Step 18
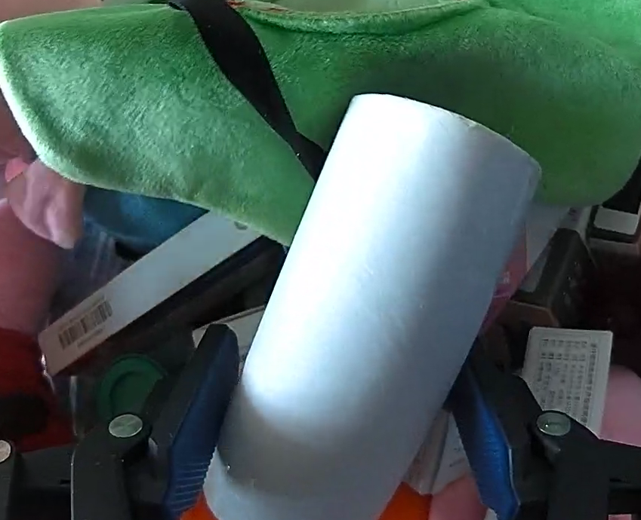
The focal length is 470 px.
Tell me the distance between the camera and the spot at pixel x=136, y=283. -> about 19.2 centimetres
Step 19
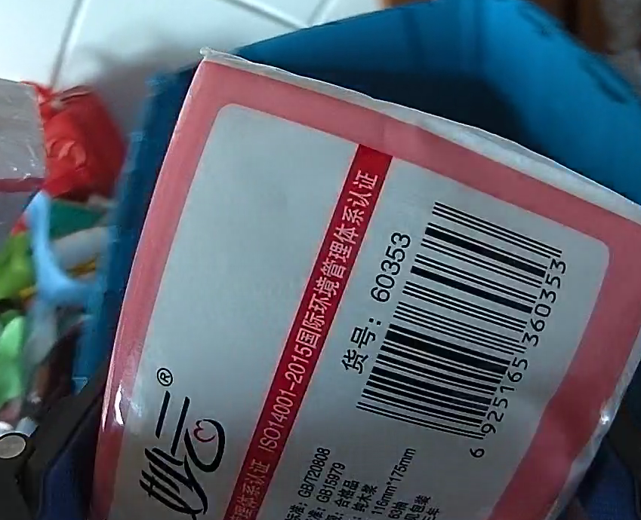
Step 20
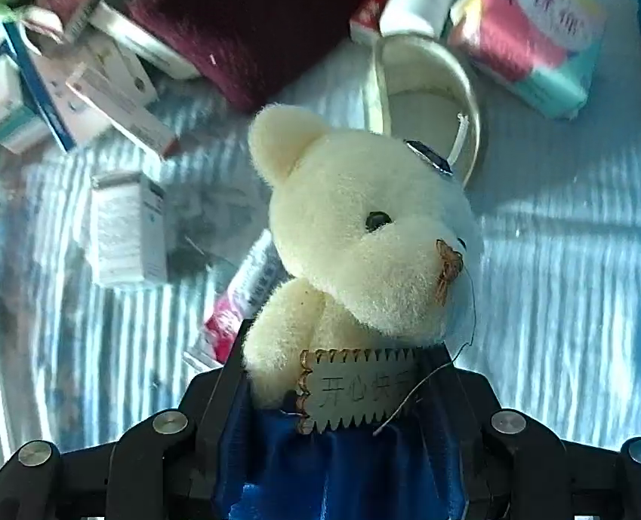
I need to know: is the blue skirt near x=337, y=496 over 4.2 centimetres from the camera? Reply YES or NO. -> YES
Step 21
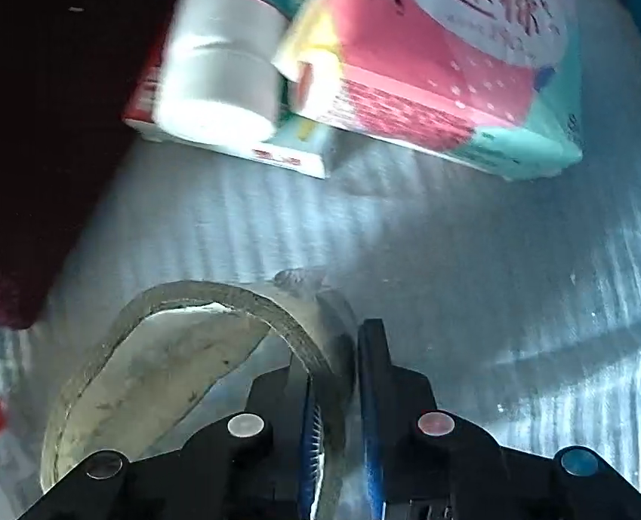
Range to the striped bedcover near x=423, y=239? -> about 15.4 centimetres
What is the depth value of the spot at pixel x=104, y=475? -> about 6.9 centimetres
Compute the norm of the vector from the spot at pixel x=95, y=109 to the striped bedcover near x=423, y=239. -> about 12.7 centimetres
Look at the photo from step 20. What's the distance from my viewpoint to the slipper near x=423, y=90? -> about 24.2 centimetres
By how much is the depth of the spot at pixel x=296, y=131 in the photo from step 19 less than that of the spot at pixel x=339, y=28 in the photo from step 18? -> 3.5 centimetres
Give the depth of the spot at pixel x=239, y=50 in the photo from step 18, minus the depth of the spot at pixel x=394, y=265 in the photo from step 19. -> 2.9 centimetres
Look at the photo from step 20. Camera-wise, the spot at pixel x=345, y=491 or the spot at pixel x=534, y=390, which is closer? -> the spot at pixel x=345, y=491
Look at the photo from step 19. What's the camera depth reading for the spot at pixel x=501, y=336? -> about 6.5 centimetres
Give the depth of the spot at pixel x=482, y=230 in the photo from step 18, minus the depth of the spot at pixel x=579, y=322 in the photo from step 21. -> -6.1 centimetres
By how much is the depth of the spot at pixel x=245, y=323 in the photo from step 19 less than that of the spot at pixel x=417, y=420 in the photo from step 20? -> 3.2 centimetres
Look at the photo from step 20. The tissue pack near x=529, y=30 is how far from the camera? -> about 20.5 centimetres
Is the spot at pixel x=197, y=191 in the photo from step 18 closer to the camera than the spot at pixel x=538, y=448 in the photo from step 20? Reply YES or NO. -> NO
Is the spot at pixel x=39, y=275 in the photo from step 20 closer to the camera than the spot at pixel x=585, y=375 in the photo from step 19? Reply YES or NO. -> NO
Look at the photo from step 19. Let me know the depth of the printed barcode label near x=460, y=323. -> about 6.5 centimetres
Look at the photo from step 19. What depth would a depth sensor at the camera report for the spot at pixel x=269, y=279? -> about 6.5 centimetres
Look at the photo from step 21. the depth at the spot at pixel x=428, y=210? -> about 15.4 centimetres
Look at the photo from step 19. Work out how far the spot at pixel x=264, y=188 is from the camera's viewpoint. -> about 6.3 centimetres
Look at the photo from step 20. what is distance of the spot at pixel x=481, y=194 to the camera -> about 23.8 centimetres
